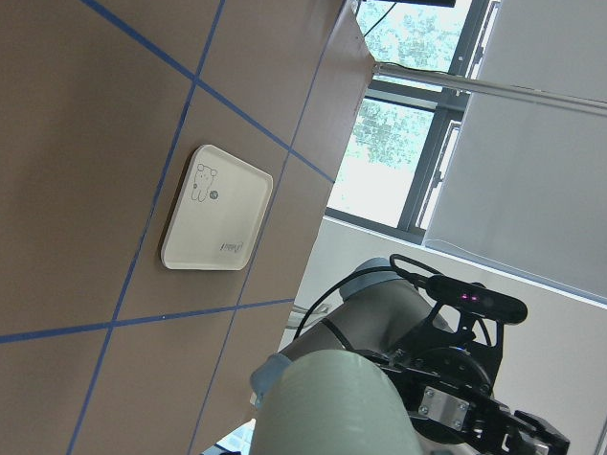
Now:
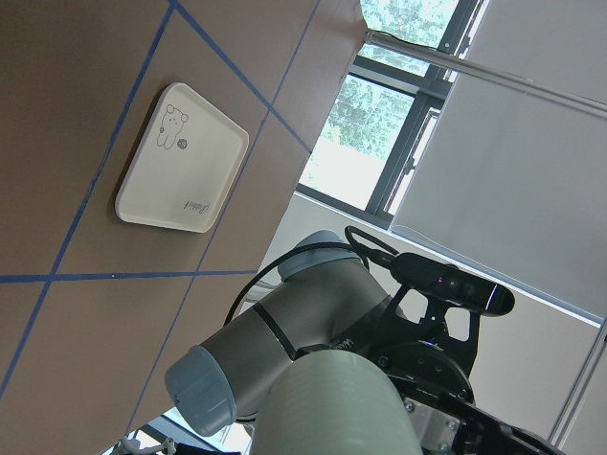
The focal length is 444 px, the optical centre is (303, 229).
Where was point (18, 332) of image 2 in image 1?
[89, 374]
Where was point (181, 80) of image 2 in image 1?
[208, 142]
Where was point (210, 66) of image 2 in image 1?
[231, 125]
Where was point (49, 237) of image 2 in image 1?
[109, 290]
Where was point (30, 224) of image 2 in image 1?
[93, 281]
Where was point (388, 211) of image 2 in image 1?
[420, 226]
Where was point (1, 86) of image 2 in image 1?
[65, 174]
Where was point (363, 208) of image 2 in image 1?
[395, 225]
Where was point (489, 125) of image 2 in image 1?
[512, 131]
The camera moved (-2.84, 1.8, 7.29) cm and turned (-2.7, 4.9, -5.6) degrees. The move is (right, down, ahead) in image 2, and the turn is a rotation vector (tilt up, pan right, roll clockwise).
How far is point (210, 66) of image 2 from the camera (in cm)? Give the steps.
Match in image 1: (231, 125)
Lens distortion: small
Without the rotation = (231, 125) rotated by (2.7, -4.9, 5.6) degrees = (202, 92)
Parallax in y = 92 - 66 = 26 px
Pixels from centre = 92 - 229 = -137 px
Depth = (focal length * move down - pixels from centre * move ahead) / parallax = (444 * 1.8 - (-137) * 7.29) / 26 = (799.2 - (-998.73)) / 26 = 1797.93 / 26 = 69.2 cm
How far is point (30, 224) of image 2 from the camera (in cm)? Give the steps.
Match in image 1: (93, 281)
Lens distortion: small
Without the rotation = (93, 281) rotated by (2.7, -4.9, 5.6) degrees = (42, 238)
Parallax in y = 238 - 224 = 14 px
Pixels from centre = 238 - 229 = 9 px
Depth = (focal length * move down - pixels from centre * move ahead) / parallax = (444 * 1.8 - 9 * 7.29) / 14 = (799.2 - 65.61) / 14 = 733.59 / 14 = 52.4 cm
